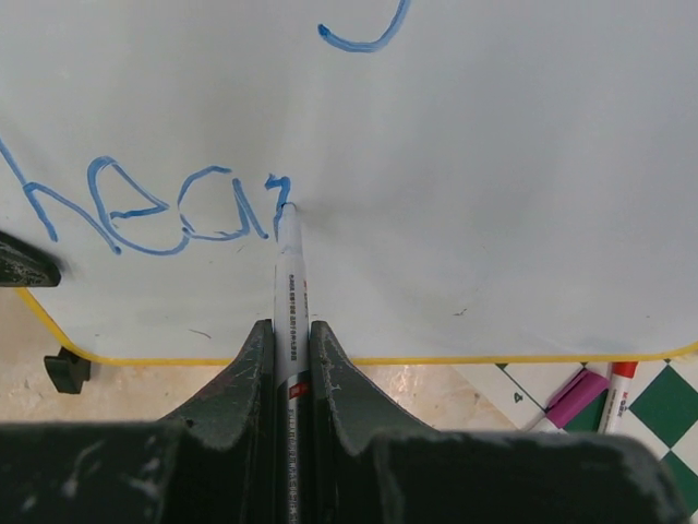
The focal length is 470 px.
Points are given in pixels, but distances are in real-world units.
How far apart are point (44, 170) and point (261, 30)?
0.096m

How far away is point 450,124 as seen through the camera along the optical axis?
0.150 meters

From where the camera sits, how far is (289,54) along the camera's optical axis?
0.131 meters

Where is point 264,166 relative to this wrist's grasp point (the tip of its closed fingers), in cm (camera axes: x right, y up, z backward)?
(-1.4, 5.5, -1.6)

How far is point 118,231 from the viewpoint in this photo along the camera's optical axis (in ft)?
0.600

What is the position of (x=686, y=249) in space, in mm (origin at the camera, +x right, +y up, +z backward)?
(138, 5, -204)

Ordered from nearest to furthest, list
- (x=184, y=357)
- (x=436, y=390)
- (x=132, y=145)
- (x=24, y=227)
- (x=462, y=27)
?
(x=462, y=27) < (x=132, y=145) < (x=24, y=227) < (x=184, y=357) < (x=436, y=390)

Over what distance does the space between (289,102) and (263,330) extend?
7.1 centimetres

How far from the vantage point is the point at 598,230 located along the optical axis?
0.636 feet

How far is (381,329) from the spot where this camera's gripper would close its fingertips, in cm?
10.0

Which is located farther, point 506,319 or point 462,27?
point 506,319

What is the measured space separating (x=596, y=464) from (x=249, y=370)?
7.1 centimetres

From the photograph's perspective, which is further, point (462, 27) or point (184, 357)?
point (184, 357)

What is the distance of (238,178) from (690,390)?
311 mm

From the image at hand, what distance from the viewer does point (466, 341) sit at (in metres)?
0.250

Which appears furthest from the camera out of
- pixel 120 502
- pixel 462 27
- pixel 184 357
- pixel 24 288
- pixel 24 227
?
pixel 184 357

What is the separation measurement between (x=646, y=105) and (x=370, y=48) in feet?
0.284

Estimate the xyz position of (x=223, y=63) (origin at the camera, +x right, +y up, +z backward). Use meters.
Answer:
(-0.037, 0.058, -0.135)

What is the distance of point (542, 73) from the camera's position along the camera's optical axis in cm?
13.7

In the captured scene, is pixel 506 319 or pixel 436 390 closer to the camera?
pixel 506 319

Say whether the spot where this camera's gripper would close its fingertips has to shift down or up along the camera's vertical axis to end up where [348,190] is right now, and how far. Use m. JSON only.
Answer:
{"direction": "up", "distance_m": 0.047}

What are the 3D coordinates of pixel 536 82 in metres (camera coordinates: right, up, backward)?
(0.053, 0.051, -0.139)

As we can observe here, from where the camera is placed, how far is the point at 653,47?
13.1 cm

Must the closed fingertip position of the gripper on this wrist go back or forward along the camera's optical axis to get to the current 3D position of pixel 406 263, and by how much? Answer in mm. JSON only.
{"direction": "forward", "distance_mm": 54}

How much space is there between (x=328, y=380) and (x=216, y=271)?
0.128m

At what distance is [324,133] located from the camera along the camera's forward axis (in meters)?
0.153

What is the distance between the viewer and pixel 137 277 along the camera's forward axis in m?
0.206
